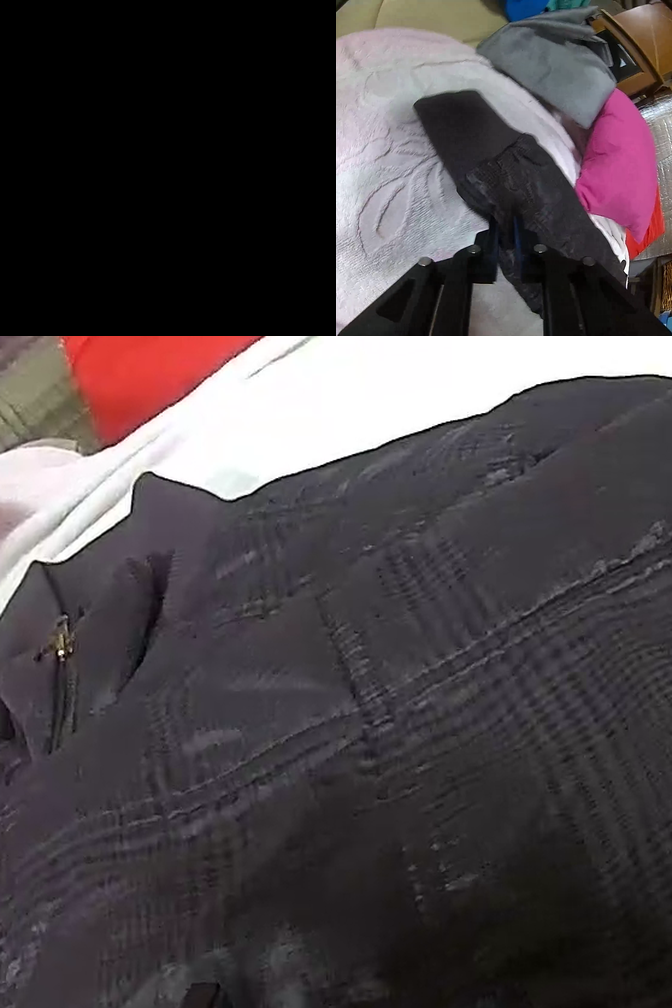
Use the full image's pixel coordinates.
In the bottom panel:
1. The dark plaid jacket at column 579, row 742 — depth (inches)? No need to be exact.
roughly 5 inches
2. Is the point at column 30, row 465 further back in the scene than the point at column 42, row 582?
yep
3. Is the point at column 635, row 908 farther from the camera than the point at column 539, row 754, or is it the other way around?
the point at column 539, row 754
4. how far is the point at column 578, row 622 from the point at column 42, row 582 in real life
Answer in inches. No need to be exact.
roughly 12 inches
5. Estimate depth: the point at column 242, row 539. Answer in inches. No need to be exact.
roughly 11 inches
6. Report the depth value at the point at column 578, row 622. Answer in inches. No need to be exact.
roughly 6 inches
